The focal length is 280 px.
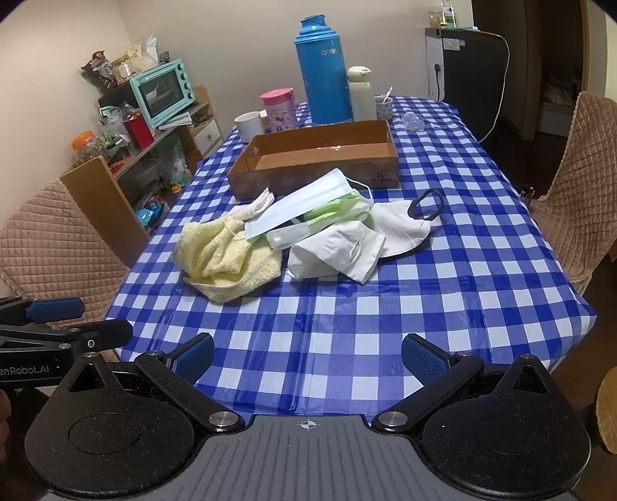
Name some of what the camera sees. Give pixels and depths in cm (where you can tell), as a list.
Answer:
- black hair tie (426, 205)
- crumpled yellow towel (228, 254): 41.5 cm
- pale blue face mask (304, 202): 42.4 cm
- open cardboard box (317, 157)

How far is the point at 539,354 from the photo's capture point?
9.88 inches

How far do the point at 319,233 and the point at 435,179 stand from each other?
12.04 inches

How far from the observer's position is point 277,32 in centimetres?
108.4

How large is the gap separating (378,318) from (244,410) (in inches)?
7.56

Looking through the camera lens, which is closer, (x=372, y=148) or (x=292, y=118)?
(x=372, y=148)

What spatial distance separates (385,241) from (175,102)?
4.694 feet

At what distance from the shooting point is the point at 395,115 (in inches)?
30.93

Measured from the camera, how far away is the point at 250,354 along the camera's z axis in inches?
13.33

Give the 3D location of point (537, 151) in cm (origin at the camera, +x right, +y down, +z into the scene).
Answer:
(211.0, -105.7, 185.8)

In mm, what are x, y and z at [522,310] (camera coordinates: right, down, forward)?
(279, 58, 296)

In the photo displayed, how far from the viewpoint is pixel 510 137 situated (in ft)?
6.769

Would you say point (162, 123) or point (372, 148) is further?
point (162, 123)

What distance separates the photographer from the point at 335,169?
1.492 ft

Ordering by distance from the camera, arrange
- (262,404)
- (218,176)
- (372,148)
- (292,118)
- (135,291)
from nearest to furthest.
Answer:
(262,404)
(135,291)
(372,148)
(218,176)
(292,118)

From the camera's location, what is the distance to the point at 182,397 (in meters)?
0.064

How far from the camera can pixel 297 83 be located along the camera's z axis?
1.292 meters

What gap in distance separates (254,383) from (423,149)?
0.613m
